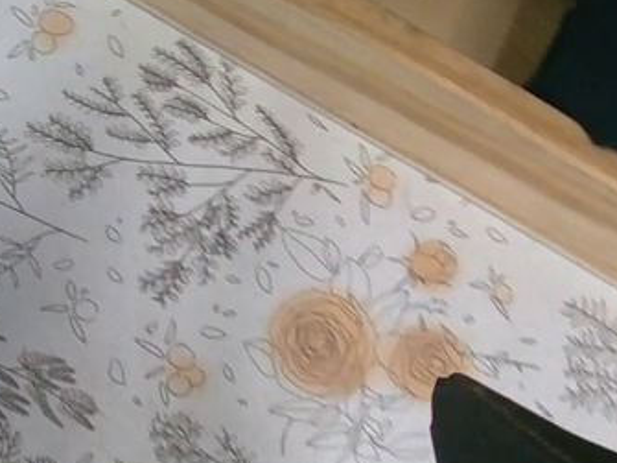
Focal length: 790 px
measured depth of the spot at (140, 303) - 27.1 centimeters
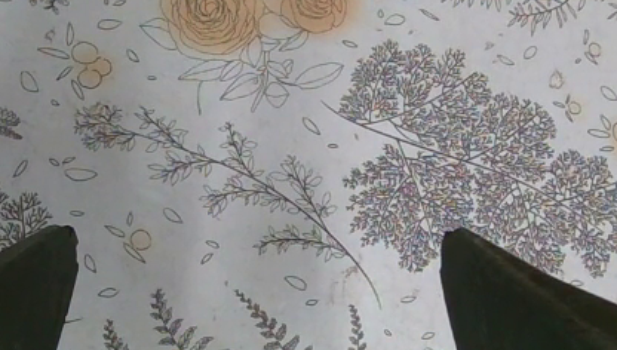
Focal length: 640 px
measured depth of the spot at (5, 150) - 22.0 centimeters
